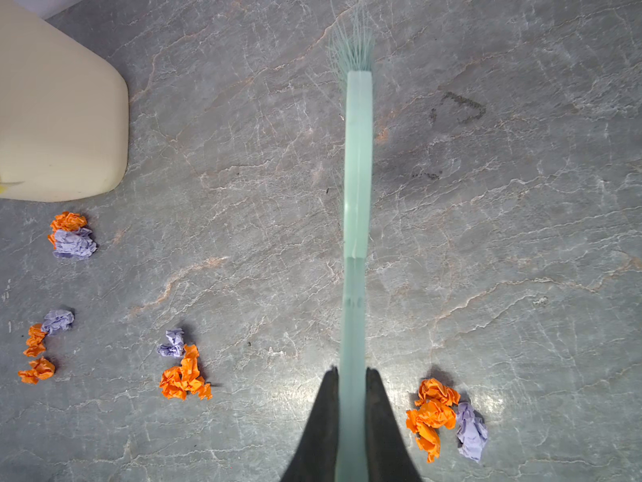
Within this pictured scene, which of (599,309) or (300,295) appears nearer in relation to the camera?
(599,309)

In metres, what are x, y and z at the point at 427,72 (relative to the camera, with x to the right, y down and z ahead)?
(0.107, -0.157, 0.255)

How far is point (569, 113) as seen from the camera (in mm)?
208

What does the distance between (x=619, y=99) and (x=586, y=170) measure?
0.06 meters

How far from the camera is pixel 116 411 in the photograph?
1.311 ft

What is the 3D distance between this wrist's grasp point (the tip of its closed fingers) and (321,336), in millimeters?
199

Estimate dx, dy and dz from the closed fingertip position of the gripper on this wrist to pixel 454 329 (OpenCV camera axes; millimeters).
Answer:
(114, 29, 144)

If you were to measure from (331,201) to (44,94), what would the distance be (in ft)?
1.07

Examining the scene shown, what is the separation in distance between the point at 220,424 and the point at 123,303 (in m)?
0.20

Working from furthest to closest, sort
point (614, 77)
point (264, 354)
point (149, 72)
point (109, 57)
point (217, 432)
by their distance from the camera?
1. point (109, 57)
2. point (149, 72)
3. point (217, 432)
4. point (264, 354)
5. point (614, 77)

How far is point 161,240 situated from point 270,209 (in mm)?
166

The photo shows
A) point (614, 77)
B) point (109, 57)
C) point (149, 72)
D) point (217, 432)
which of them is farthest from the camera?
point (109, 57)

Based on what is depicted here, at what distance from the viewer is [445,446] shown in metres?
0.24

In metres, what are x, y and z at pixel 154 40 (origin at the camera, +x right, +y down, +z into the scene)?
(-0.232, -0.265, 0.399)

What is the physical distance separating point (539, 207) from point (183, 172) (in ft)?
1.31

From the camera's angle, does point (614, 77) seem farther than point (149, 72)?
No

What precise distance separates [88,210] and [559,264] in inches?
23.20

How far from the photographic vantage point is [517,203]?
0.728ft

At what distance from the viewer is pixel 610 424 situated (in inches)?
7.63

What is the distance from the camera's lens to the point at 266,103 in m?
0.33

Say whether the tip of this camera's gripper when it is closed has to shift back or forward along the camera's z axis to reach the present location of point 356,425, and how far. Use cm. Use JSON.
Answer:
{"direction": "back", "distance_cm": 2.5}

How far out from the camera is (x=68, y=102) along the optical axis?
0.34 meters

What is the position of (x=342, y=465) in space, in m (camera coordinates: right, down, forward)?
(0.005, 0.049, 0.064)

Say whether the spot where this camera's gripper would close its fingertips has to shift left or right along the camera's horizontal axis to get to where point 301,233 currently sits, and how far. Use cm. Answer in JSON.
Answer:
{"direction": "left", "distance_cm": 2.8}

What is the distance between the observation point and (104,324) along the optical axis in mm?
414

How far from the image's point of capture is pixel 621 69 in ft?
0.64

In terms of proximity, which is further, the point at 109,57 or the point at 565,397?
the point at 109,57
